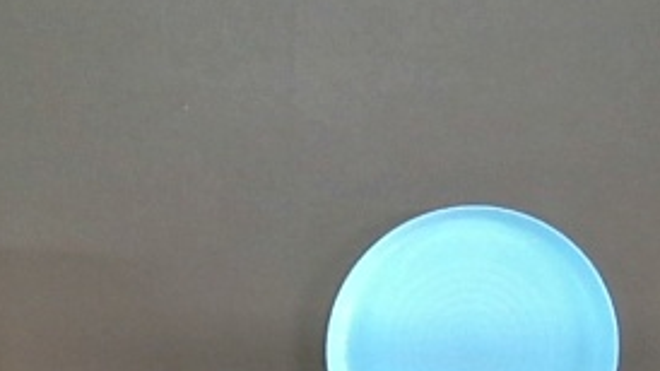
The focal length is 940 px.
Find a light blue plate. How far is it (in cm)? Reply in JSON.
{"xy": [473, 321], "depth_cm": 60.6}
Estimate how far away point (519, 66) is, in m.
0.582
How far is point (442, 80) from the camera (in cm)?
58.4
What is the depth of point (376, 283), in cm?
60.0
